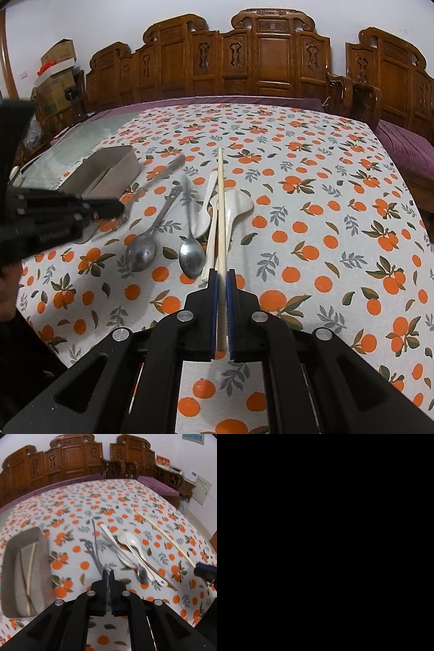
As far as I can tell, the point at (338, 268) is 204mm from the camera.
The distance from the camera to the point at (181, 54) is 1097mm.
How much farther the point at (206, 161) is than the point at (340, 178) from the camera: 71mm.
As far as I can tell, the point at (85, 323) is 186mm from the camera.
Going straight from the point at (181, 54) to the point at (85, 323) covers 1568mm.
The extra depth of the point at (168, 71) over the point at (383, 318) is 1047mm.
